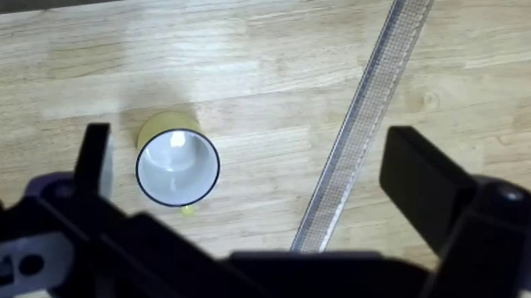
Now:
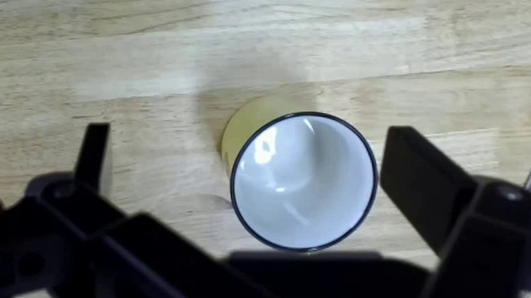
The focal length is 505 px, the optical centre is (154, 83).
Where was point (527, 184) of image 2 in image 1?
[329, 158]
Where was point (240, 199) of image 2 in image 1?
[142, 176]
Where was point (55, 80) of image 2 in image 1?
[29, 108]
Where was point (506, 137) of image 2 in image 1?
[315, 130]
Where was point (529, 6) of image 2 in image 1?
[323, 51]
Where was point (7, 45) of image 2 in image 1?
out of view
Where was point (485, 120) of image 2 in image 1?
[301, 121]
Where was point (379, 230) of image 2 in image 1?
[240, 191]
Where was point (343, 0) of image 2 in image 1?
[209, 52]
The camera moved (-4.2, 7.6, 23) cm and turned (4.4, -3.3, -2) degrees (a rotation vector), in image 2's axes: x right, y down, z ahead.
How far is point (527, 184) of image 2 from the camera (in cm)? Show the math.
Same point in image 1: (329, 158)
Lens distortion: small
Without the rotation = (329, 158) rotated by (-4.4, 3.3, 2) degrees = (362, 207)
Parallax in x = 362 - 527 = -165 px
Pixels from centre = 362 - 154 = 208 px
Depth = (focal length * move right - pixels from centre * move ahead) / parallax = (505 * (-4.2) - 208 * 23) / (-165) = (-2121 - 4784) / (-165) = -6905 / (-165) = 41.8 cm
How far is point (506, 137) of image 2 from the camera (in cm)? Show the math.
Same point in image 1: (315, 130)
Lens distortion: small
Without the rotation = (315, 130) rotated by (-4.4, 3.3, 2) degrees = (347, 177)
Parallax in x = 347 - 506 = -159 px
Pixels from centre = 347 - 154 = 193 px
Depth = (focal length * move right - pixels from centre * move ahead) / parallax = (505 * (-4.2) - 193 * 23) / (-159) = (-2121 - 4439) / (-159) = -6560 / (-159) = 41.3 cm
